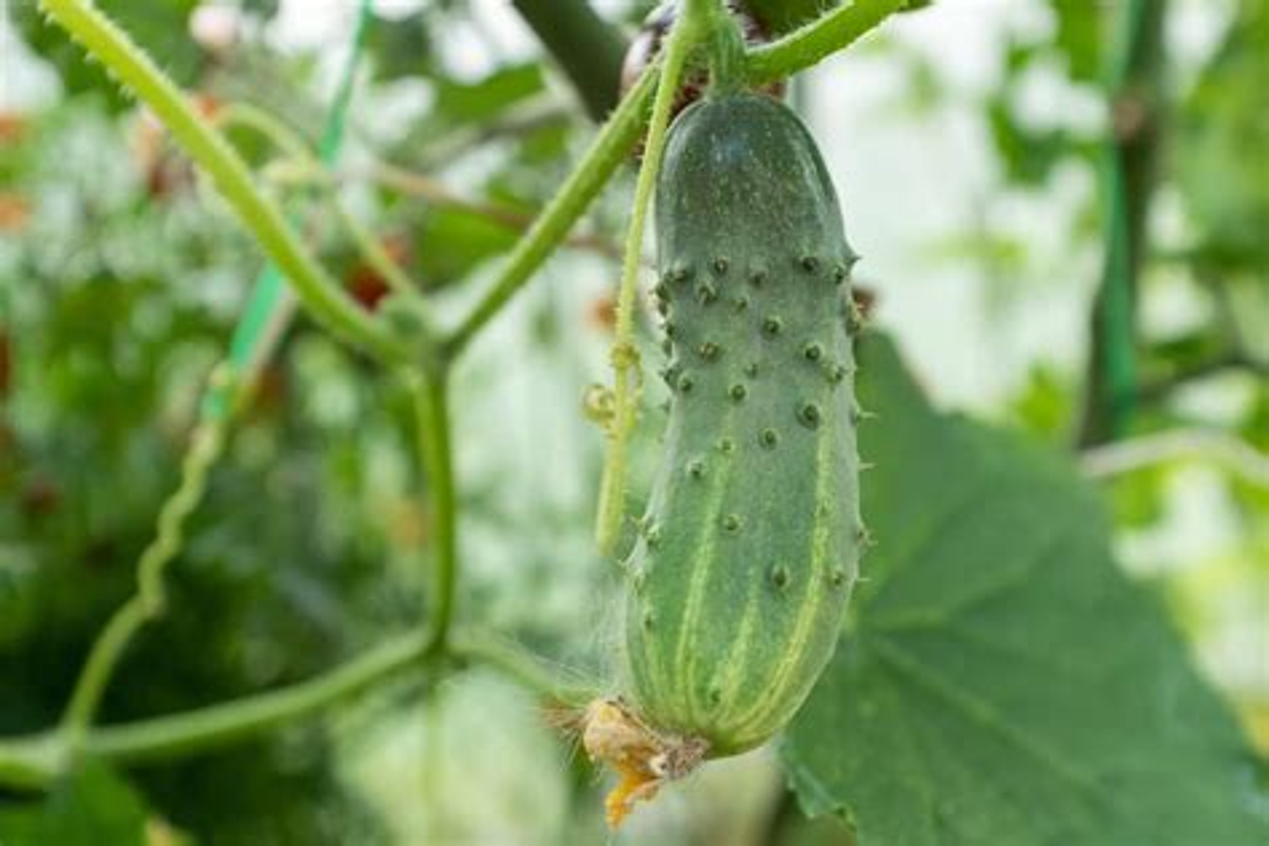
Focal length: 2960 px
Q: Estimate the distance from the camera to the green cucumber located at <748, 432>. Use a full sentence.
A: The estimated depth of the green cucumber located at <748, 432> from the camera is 46.2 centimetres.
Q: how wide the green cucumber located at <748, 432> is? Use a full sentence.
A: In reality, the green cucumber located at <748, 432> is 2.8 centimetres wide.
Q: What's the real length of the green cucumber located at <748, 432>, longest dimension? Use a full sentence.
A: Along its longest axis, the green cucumber located at <748, 432> measures 10.3 centimetres.
